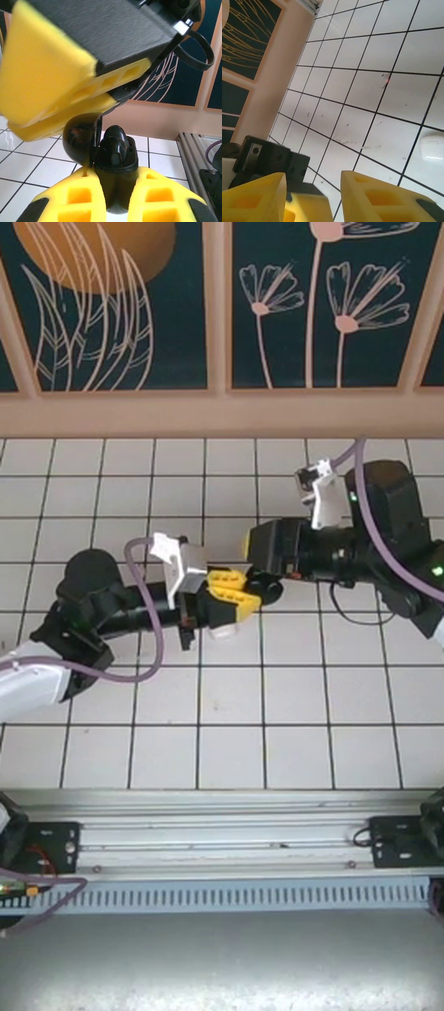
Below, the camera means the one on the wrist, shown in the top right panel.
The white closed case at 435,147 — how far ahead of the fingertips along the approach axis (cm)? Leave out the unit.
18.3
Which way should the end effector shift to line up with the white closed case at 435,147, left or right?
right
